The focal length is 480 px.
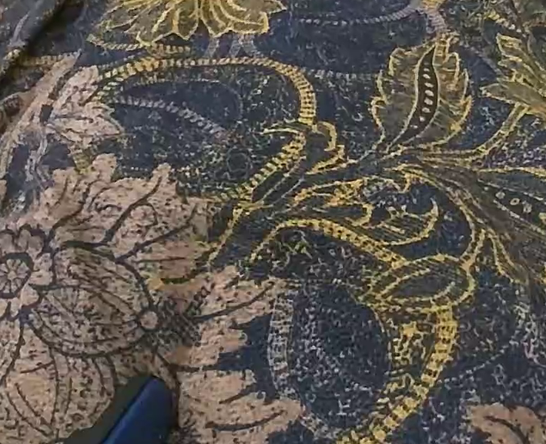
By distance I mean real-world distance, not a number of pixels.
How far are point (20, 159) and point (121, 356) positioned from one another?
0.088 meters

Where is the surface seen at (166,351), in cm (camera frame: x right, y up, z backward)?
(-2.6, -3.0, -10.6)

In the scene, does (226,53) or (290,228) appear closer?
(290,228)

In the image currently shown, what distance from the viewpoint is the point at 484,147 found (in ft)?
0.441

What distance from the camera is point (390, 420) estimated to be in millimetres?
93

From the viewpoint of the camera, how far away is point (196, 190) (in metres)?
0.135

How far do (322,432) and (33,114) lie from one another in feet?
0.509

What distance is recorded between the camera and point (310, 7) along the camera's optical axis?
17.6 cm

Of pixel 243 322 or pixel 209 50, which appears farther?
pixel 209 50

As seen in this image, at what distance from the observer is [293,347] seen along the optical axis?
10.6 cm

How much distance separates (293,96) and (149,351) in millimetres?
93

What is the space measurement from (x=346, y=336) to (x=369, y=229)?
0.031 m

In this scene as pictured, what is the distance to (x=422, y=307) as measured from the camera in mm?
107

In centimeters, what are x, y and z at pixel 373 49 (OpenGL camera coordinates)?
(3.5, 6.3, -16.3)

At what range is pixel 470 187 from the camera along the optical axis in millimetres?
126

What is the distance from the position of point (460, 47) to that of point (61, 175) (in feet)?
0.481

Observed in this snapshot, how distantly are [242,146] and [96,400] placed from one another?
8.4cm

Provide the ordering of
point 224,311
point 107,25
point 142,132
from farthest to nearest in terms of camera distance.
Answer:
point 107,25, point 142,132, point 224,311

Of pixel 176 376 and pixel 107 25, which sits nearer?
pixel 176 376

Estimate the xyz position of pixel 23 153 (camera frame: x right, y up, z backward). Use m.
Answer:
(-0.090, 0.024, -0.153)

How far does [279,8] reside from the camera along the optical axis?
17.7cm

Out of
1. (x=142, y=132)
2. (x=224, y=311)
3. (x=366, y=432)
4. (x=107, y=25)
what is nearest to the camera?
(x=366, y=432)

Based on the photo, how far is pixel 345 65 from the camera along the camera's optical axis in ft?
0.526
